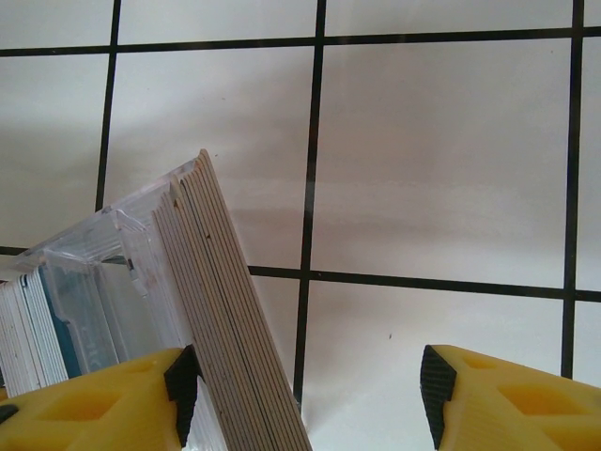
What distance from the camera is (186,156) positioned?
0.548ft

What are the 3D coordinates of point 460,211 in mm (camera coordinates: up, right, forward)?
(7, 63, 145)

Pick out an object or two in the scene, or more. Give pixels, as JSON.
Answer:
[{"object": "credit cards", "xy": [226, 311]}]

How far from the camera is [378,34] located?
15.5 centimetres

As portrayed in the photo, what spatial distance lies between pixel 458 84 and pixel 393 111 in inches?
1.08

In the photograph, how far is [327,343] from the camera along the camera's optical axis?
152mm

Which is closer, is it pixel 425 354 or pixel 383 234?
pixel 425 354

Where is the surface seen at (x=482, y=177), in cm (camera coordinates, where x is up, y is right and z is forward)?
(2.1, 7.1, 14.5)

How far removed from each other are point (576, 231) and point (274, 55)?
0.460 feet

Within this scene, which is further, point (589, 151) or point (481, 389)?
point (589, 151)

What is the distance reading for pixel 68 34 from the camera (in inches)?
7.14

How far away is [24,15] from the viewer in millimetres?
186

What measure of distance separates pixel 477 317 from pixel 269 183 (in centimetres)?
9.9

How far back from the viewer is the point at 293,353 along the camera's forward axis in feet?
0.505

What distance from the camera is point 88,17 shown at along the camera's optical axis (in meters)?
0.180

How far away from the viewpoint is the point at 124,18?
17.6 cm

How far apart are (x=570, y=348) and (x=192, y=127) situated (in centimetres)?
17.7
